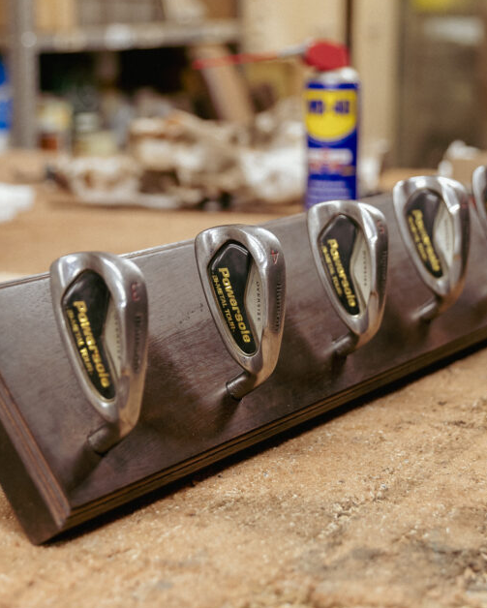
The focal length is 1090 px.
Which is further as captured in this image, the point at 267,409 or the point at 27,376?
the point at 267,409

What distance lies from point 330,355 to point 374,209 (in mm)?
109

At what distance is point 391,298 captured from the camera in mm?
870

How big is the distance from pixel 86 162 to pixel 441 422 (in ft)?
3.83

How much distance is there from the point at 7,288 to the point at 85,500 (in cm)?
13

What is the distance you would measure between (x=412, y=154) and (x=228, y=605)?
4.84 meters

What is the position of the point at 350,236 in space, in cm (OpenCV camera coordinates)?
(8, -5, 77)

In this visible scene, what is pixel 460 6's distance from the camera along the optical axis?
16.8 feet

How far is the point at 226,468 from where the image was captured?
69 centimetres

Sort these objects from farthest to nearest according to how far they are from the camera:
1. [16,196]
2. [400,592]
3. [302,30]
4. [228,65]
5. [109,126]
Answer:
1. [302,30]
2. [109,126]
3. [228,65]
4. [16,196]
5. [400,592]

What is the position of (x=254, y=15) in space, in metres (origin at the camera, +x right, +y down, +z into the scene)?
(0.04, -1.16, 4.47)

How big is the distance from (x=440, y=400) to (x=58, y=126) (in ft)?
9.16

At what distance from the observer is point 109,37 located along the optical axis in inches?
143

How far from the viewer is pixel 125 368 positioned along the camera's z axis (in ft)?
1.88

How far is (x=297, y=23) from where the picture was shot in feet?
15.3

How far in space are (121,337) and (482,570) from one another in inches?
8.7

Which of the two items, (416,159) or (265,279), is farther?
(416,159)

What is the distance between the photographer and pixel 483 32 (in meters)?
5.14

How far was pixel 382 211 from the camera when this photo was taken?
0.93 metres

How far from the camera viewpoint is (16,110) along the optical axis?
3335 mm

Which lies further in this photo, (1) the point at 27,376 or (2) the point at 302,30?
(2) the point at 302,30

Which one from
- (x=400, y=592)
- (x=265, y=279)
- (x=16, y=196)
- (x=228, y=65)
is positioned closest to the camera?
(x=400, y=592)

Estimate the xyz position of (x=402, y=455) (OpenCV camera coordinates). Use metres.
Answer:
(0.11, 0.10, 0.72)
